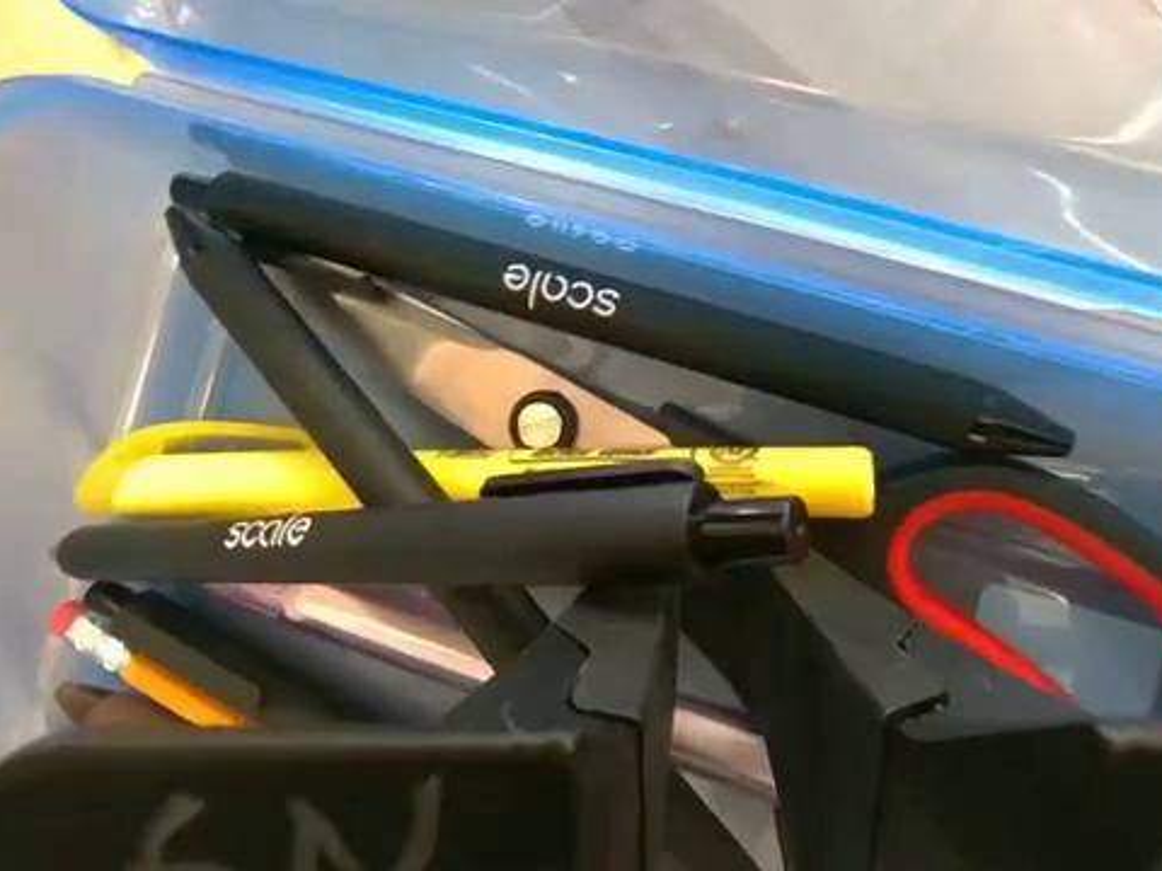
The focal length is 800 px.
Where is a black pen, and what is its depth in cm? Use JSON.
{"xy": [630, 313], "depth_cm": 11.5}
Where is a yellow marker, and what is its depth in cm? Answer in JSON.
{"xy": [139, 480], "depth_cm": 12.6}
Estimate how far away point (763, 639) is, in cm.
9.2
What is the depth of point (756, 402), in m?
0.122
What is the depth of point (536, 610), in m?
0.110
